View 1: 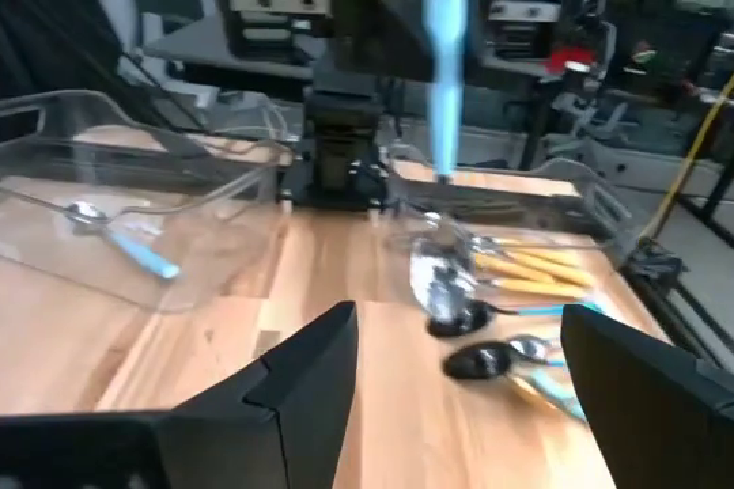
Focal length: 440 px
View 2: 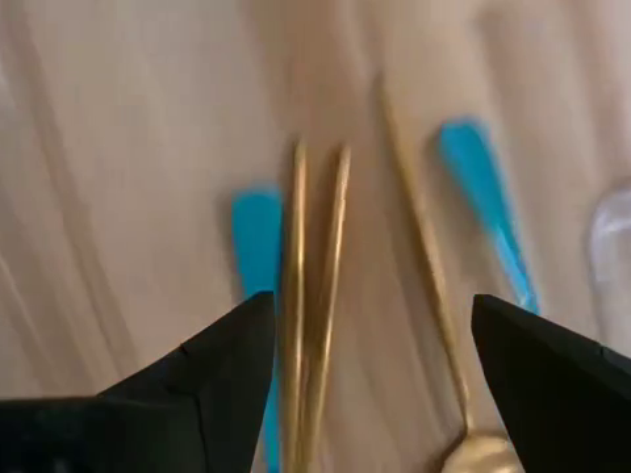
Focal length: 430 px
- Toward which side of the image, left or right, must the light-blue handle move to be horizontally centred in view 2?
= left
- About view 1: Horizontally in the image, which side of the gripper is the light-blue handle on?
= left
